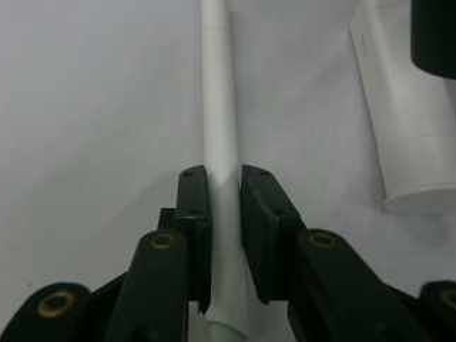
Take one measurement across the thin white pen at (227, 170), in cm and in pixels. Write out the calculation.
Physical size ~ 1.1 cm
Edges: (207, 171), (240, 170)
Size in the image = sqrt((240 - 207)**2 + (171 - 170)**2) = 33 px
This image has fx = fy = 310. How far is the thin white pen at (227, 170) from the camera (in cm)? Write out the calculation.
Depth = focal length * physical size / size in the image = 310 * 1.1 / 33 = 10.3 cm
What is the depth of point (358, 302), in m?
0.049
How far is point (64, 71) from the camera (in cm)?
14.2
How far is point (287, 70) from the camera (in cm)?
14.0
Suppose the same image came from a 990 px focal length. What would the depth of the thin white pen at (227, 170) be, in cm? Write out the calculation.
Depth = focal length * physical size / size in the image = 990 * 1.1 / 33 = 33.0 cm
